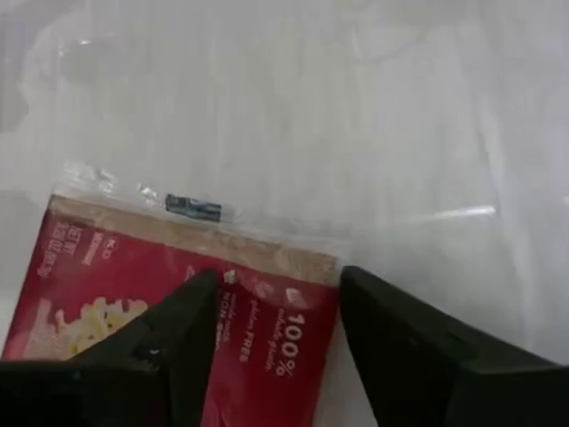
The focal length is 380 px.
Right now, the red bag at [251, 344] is 0.020 metres from the gripper tips.
